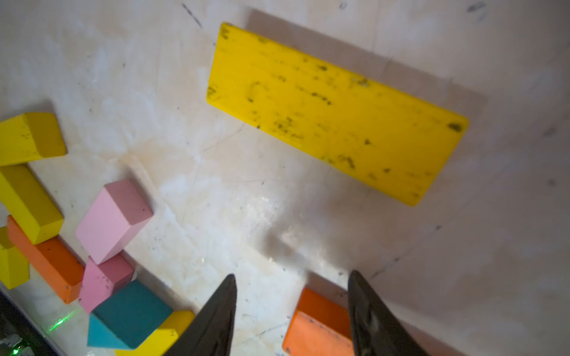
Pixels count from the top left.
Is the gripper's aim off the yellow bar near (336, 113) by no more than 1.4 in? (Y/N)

N

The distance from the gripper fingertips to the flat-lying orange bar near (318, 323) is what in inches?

Distance is 0.8 in.

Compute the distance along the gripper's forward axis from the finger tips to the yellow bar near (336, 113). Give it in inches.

0.4 in forward.

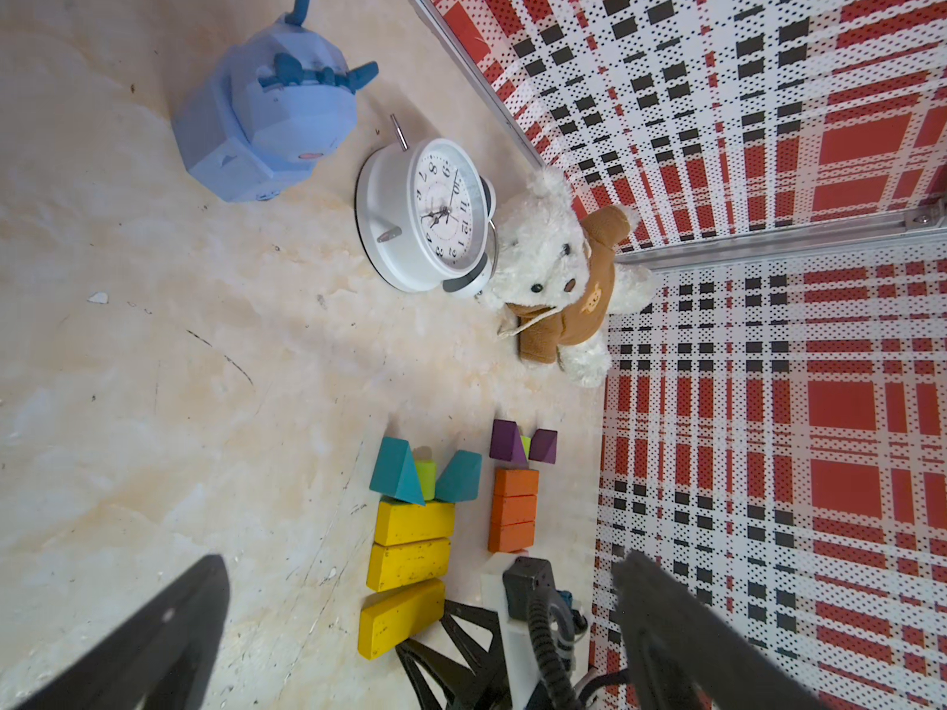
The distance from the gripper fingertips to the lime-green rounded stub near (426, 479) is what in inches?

Distance is 10.3 in.

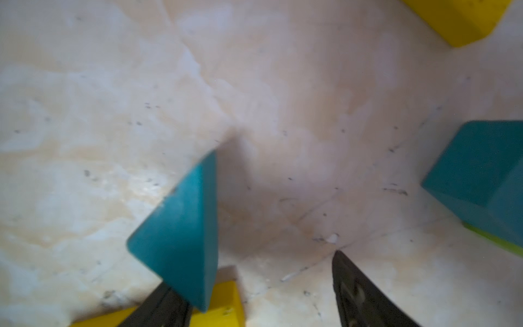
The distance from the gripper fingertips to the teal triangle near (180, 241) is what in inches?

Distance is 1.9 in.

